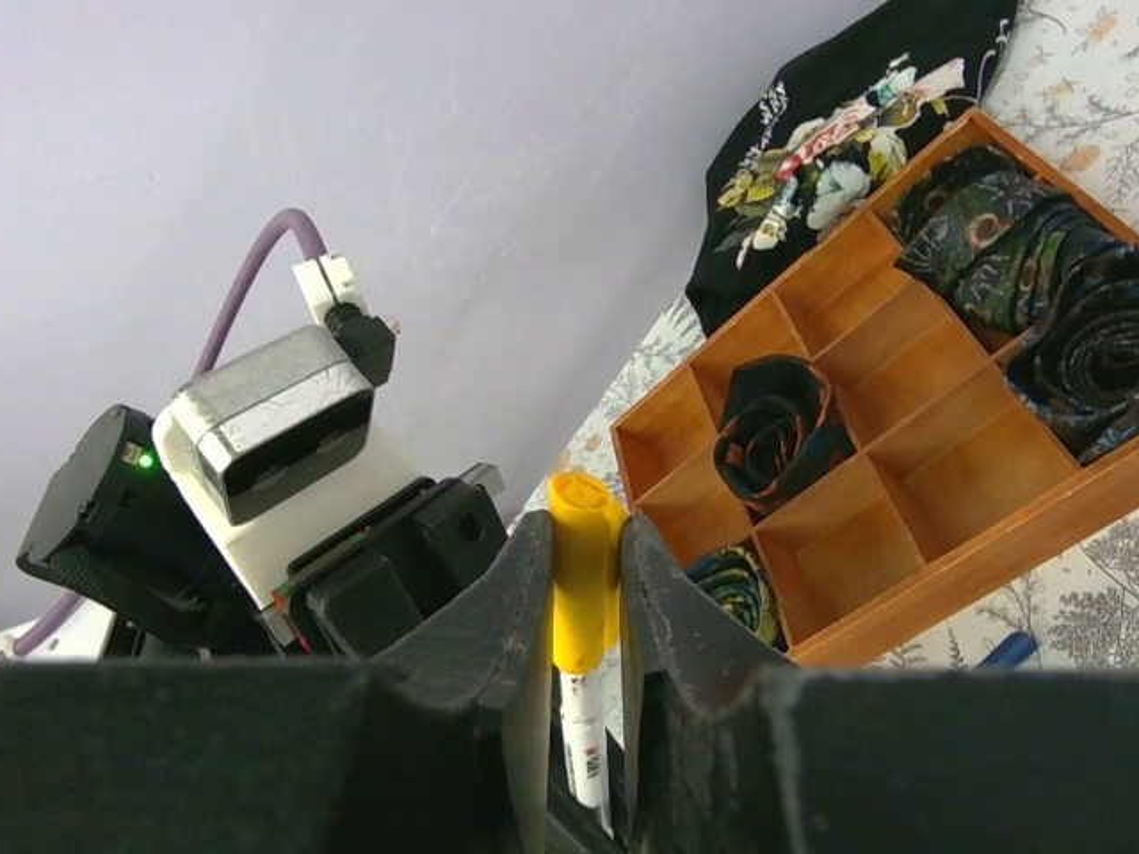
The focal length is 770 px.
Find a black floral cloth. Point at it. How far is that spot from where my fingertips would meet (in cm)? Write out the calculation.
Where the fingertips would meet: pixel (589, 526), depth ≈ 14.9 cm
Black floral cloth: pixel (783, 440), depth ≈ 48.8 cm
Ahead = object depth − fingertip depth = 48.8 − 14.9 = 33.9 cm
Right of the fingertips ≈ 12.1 cm
Down from the fingertips ≈ -1.5 cm
Straight-line distance = √(ahead² + right² + down²) = √(33.9² + 12.1² + (-1.5)²) = 36.0 cm
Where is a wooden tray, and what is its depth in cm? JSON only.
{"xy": [961, 497], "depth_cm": 43.6}
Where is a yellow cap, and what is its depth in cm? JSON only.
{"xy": [589, 516], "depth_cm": 13.9}
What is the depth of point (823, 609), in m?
0.471
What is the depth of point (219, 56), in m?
0.552
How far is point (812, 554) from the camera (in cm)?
49.4
